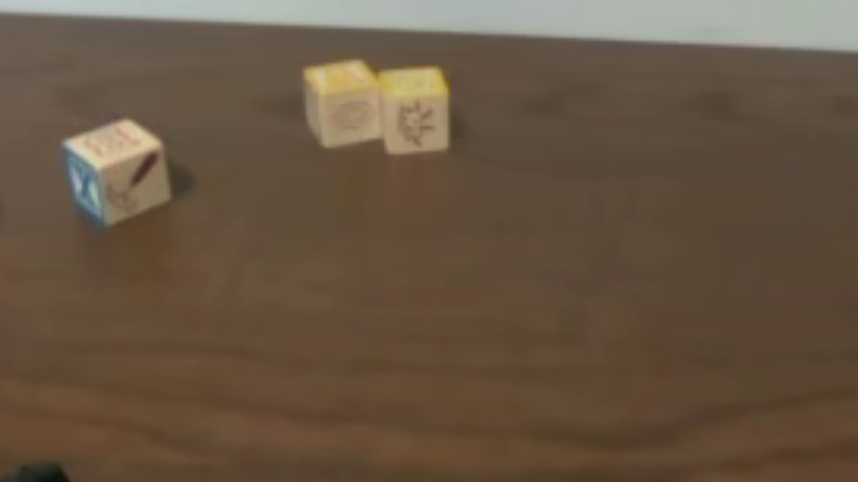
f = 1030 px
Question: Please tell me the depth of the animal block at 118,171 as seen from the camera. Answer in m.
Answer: 0.411

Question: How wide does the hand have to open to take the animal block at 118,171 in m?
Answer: 0.035

